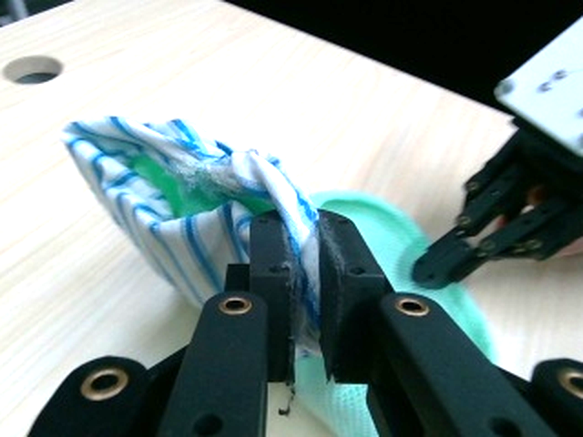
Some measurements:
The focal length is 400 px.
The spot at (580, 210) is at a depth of 21.1 centimeters.
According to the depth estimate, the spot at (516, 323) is 26.3 centimeters from the camera.
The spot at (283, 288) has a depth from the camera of 7.7 centimeters.
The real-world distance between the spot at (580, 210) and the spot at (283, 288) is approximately 20.1 centimeters.
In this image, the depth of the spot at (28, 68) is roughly 35.6 centimeters.
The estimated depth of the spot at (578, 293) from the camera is 28.9 centimeters.
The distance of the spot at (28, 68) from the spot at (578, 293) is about 49.6 centimeters.
